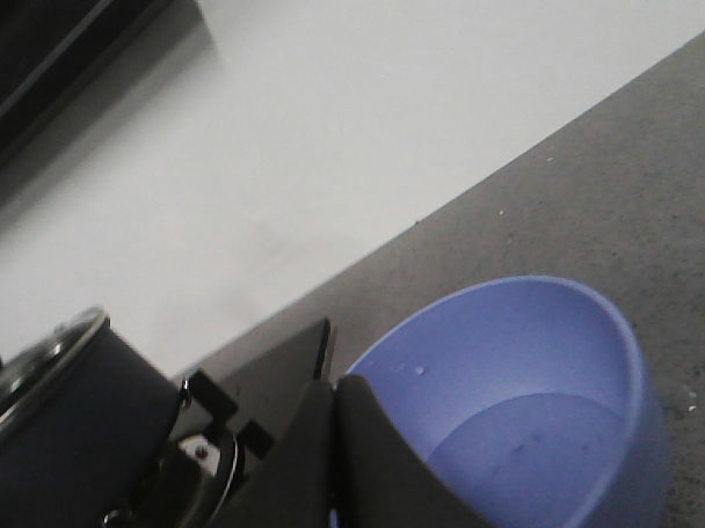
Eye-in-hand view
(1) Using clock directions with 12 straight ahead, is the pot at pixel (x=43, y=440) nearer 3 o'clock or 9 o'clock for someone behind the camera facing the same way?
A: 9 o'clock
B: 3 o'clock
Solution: A
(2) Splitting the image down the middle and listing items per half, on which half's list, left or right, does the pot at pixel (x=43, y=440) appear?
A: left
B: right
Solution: A
